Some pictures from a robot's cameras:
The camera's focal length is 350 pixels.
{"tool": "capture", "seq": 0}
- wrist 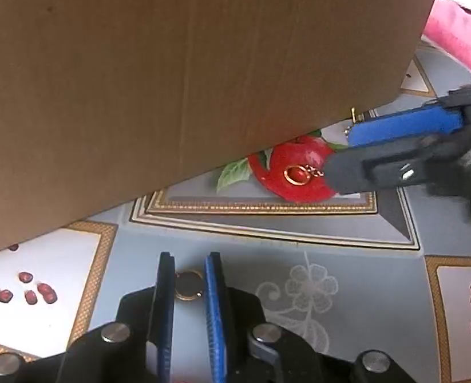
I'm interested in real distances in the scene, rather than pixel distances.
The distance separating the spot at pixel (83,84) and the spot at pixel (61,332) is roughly 8.4 cm.
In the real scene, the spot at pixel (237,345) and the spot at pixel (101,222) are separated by 8.5 cm, point to point.
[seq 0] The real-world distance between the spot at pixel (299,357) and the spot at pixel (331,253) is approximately 7.8 cm.
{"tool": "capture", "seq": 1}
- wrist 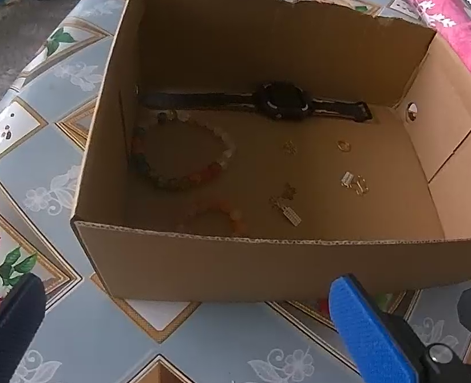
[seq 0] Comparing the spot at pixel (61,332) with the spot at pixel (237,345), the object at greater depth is the spot at pixel (61,332).
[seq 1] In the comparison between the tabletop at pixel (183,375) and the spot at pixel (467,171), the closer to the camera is the tabletop at pixel (183,375).
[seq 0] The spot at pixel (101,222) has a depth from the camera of 13.8 cm.
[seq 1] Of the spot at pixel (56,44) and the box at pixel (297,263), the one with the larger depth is the spot at pixel (56,44).
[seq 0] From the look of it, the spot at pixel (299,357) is 7.2 cm from the camera.
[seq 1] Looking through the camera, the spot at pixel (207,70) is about 31.9 cm away.
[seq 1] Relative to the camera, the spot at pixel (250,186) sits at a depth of 28.4 cm.
